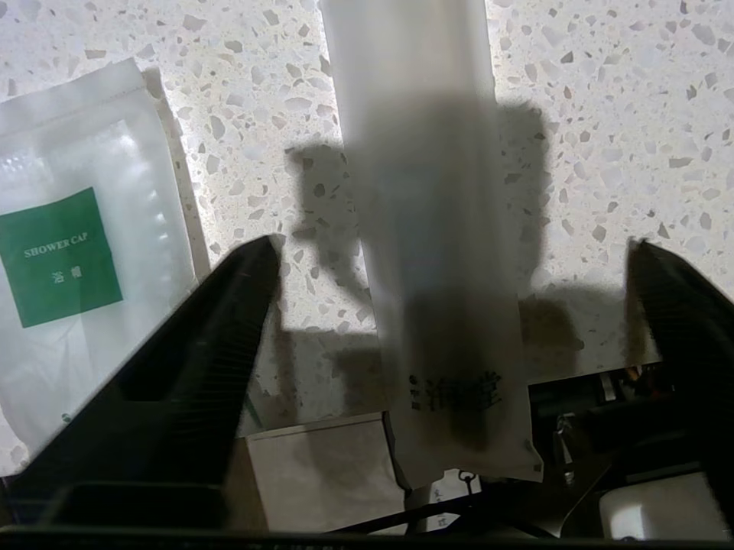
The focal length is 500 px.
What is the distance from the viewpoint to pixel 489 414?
11.9cm

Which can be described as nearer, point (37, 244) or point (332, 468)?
point (37, 244)

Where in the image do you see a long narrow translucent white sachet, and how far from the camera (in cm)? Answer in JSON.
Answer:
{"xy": [431, 252], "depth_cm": 11.7}

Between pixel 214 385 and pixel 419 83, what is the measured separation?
3.07 inches

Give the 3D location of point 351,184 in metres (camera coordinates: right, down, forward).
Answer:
(-0.004, -0.023, 0.127)

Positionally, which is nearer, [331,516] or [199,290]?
[199,290]

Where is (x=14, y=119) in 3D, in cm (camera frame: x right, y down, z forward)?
(-8.4, -3.7, 12.9)

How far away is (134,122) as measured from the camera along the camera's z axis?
4.82 inches

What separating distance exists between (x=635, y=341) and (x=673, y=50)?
7.4cm

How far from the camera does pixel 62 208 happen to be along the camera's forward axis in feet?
0.417

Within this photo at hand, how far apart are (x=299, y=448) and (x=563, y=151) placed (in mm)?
1039

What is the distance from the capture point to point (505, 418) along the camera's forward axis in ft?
0.392

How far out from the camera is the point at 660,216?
121 mm

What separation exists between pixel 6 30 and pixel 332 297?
102mm

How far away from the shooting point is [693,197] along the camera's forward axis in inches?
4.71

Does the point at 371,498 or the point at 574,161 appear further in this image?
the point at 371,498

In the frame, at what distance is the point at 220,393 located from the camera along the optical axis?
93mm

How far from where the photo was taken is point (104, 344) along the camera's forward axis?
0.128 m
